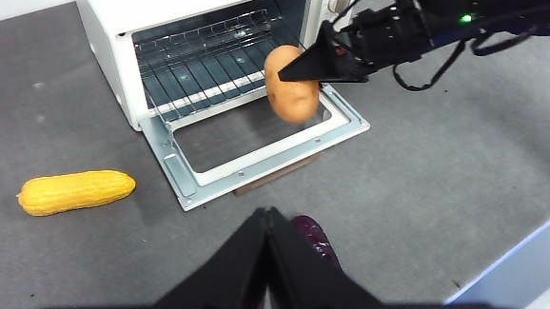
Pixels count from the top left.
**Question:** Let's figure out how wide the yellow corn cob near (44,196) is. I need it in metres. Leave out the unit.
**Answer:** 0.04

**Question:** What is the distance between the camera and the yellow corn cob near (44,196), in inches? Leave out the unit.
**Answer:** 21

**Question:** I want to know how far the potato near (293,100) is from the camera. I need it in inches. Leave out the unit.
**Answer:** 21

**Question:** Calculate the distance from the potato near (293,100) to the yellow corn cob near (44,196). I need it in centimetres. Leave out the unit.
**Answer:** 32

